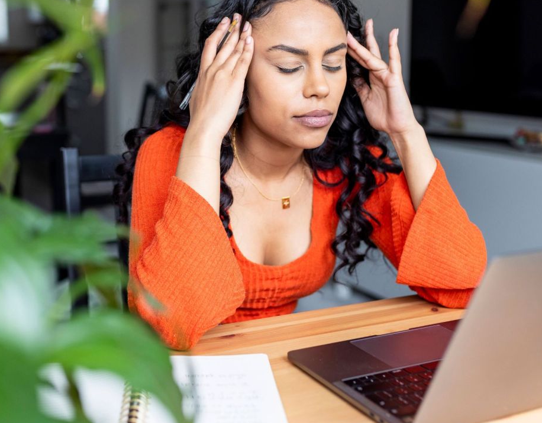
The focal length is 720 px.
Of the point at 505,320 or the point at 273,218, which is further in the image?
the point at 273,218

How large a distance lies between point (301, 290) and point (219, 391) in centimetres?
60

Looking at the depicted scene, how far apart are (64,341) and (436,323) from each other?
0.89m

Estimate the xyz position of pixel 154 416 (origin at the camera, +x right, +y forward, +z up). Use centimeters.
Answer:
(-11, 70, -20)

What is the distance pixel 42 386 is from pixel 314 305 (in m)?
3.04

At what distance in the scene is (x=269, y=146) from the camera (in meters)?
1.39

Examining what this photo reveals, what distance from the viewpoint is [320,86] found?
1.21 m

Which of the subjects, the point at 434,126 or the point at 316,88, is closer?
the point at 316,88

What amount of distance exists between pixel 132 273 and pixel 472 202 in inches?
67.8

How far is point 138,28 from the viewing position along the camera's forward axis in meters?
5.73

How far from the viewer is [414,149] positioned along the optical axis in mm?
1318

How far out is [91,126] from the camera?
6.26m

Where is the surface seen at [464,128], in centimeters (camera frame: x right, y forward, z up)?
(81, 302, 35)

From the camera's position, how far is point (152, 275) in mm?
1043

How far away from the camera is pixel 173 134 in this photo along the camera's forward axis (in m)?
1.33

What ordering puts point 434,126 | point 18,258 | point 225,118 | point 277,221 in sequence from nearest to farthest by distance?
point 18,258
point 225,118
point 277,221
point 434,126

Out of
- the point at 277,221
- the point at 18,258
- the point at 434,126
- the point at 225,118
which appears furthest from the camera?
the point at 434,126

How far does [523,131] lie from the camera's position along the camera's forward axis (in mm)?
2513

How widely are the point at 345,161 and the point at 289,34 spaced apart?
335 millimetres

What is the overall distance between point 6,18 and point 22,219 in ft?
31.0

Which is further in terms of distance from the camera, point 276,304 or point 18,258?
point 276,304

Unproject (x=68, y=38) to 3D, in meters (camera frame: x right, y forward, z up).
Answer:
(-0.08, 0.28, 0.07)

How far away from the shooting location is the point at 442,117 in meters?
3.14
